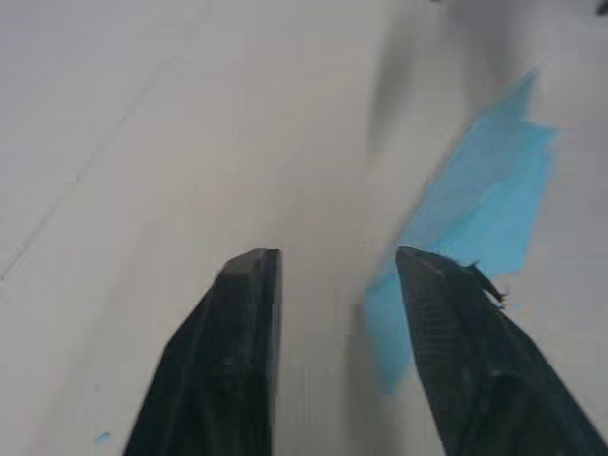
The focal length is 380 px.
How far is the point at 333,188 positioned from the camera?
0.187m

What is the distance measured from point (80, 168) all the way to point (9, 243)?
0.056 metres

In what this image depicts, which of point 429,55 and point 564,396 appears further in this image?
point 429,55

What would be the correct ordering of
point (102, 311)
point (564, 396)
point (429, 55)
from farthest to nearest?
point (429, 55) → point (102, 311) → point (564, 396)

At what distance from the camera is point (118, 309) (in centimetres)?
16.6

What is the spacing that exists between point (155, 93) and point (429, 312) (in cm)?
24.4

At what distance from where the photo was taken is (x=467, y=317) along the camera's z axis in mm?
64

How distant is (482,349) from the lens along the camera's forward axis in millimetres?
60

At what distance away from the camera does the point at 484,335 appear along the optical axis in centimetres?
6.1

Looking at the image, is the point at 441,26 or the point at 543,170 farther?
the point at 441,26

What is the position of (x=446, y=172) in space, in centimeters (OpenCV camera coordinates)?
(6.9, -2.7, 18.0)

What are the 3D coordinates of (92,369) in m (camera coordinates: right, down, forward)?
(-0.087, 0.058, 0.151)

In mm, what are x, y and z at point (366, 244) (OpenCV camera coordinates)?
(27, 8, 166)

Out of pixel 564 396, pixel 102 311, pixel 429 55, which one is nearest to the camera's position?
pixel 564 396

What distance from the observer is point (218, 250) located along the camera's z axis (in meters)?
0.175

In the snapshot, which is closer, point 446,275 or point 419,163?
point 446,275

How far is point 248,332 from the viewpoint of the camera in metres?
0.061

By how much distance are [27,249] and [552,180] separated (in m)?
0.263

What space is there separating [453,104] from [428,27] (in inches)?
2.90

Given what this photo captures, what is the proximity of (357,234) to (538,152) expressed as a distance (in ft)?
0.316

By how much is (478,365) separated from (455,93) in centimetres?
18.8

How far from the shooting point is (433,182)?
0.586ft

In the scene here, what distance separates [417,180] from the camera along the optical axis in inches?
7.15
